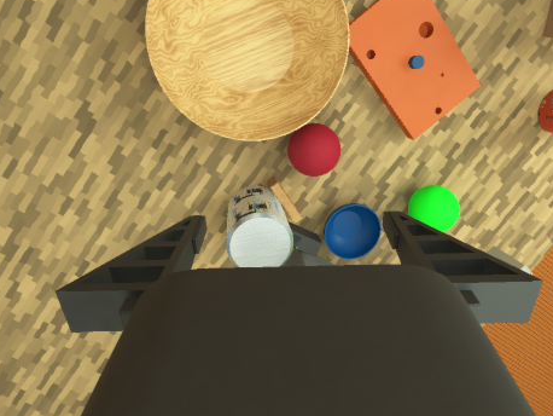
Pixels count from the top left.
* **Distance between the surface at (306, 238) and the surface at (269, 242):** 0.102 m
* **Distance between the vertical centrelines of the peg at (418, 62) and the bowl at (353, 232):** 0.235 m
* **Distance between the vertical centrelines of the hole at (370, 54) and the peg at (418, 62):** 0.059 m
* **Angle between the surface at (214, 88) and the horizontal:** 44°
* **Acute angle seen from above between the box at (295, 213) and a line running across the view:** 57°
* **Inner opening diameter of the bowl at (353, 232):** 0.078 m
